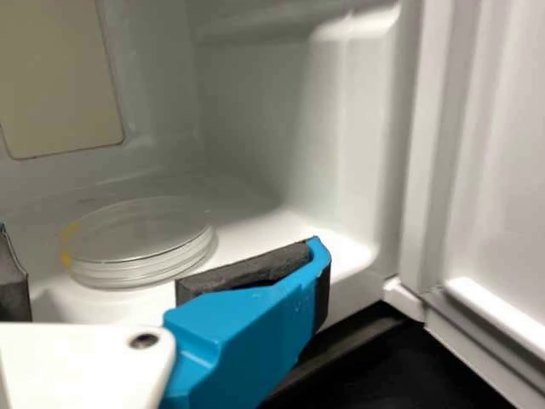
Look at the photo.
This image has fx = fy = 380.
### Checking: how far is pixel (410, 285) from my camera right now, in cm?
22.8 cm

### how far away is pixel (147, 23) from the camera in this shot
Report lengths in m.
0.369 m

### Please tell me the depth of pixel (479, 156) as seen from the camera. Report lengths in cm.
16.0 cm

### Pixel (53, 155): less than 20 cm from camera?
nope

